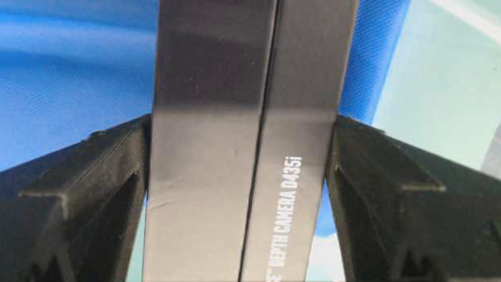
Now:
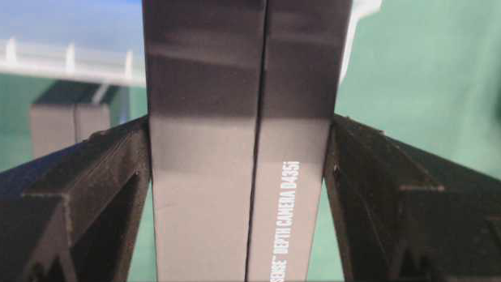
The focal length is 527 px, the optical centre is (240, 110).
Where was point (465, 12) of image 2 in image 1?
out of view
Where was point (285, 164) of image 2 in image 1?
moved
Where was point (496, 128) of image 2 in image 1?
out of view
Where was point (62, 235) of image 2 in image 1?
on the gripper
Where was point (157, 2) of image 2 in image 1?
moved
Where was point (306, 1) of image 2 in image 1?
moved
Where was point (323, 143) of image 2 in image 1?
moved
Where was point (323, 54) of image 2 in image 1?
moved
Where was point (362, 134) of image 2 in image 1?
on the gripper
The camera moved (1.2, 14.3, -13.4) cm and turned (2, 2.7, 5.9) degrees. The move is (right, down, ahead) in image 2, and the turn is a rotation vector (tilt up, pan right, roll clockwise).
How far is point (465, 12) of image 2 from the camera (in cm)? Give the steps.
Match in image 1: out of view, so can't triangulate
Depth by eye ≈ 43.3 cm
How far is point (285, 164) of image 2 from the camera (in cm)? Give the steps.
Match in image 1: it moved, so can't triangulate
Depth by eye ≈ 14.1 cm
